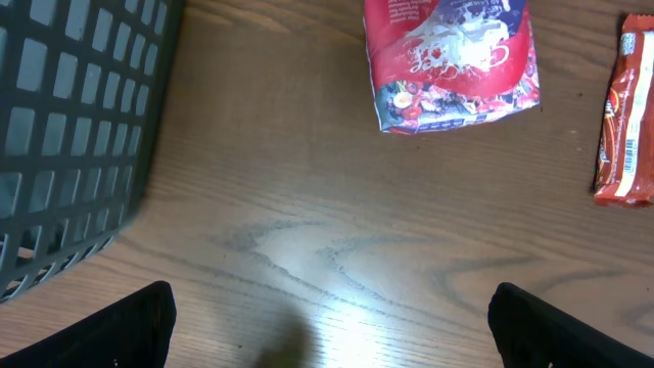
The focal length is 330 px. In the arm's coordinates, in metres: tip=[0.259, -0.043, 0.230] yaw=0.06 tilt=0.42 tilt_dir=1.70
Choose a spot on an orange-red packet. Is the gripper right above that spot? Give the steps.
Orange-red packet: at (625, 169)
Where the gripper would land: (336, 209)
Error right in the image ≈ 0.266 m
Error up in the image ≈ 0.044 m
Image right, in the arm's axes = (cos(yaw), sin(yaw)) = (cos(0.06), sin(0.06)) = (0.998, 0.060)
Image up, in the arm's axes = (-sin(yaw), cos(yaw)) = (-0.060, 0.998)
Move = error right * image right + error up * image up = 0.266 * (0.998, 0.060) + 0.044 * (-0.060, 0.998) = (0.263, 0.060) m
Goal = tip + move = (0.259, -0.043) + (0.263, 0.060) = (0.522, 0.017) m
Length of the move = sqrt(0.263^2 + 0.060^2) = 0.270 m
Lined up (within 0.02 m)? 0.270 >= 0.02, so no
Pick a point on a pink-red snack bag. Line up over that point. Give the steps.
Pink-red snack bag: at (453, 52)
Where the gripper would land: (336, 209)
Error right in the image ≈ 0.092 m
Error up in the image ≈ 0.134 m
Image right, in the arm's axes = (cos(yaw), sin(yaw)) = (cos(0.06), sin(0.06)) = (0.998, 0.060)
Image up, in the arm's axes = (-sin(yaw), cos(yaw)) = (-0.060, 0.998)
Move = error right * image right + error up * image up = 0.092 * (0.998, 0.060) + 0.134 * (-0.060, 0.998) = (0.084, 0.139) m
Goal = tip + move = (0.259, -0.043) + (0.084, 0.139) = (0.343, 0.096) m
Length of the move = sqrt(0.084^2 + 0.139^2) = 0.162 m
Already lined up (within 0.02 m)? 0.162 >= 0.02, so no
